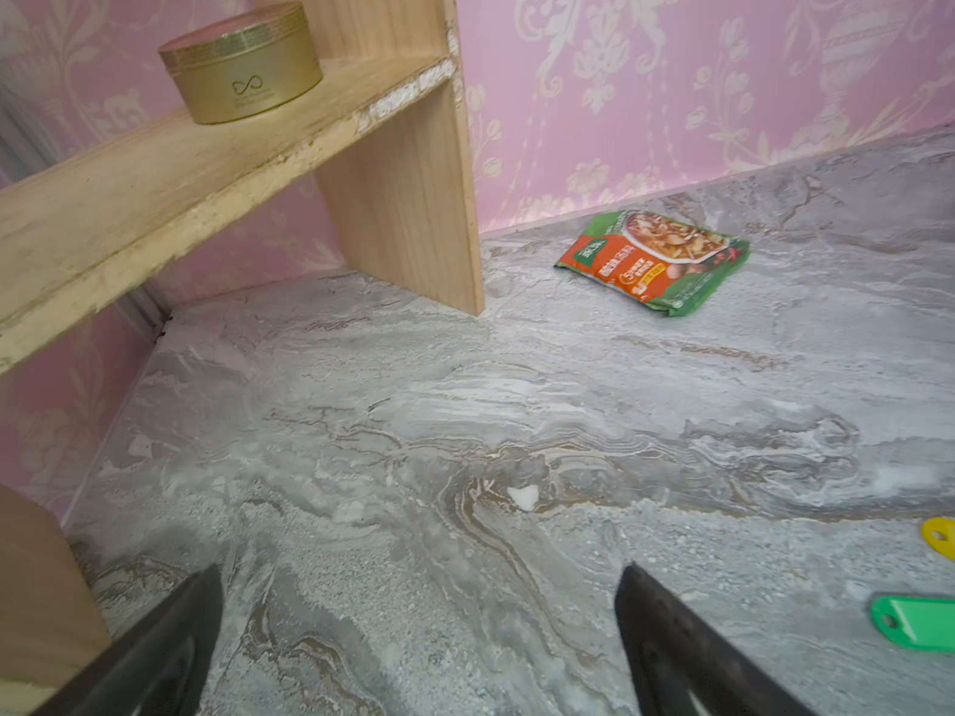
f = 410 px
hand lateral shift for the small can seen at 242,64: 102 mm to the left.
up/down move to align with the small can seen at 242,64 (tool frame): 125 mm up.
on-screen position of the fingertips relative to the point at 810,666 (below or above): Above.
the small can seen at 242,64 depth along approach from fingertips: 235 mm.
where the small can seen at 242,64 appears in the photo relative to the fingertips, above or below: Above.
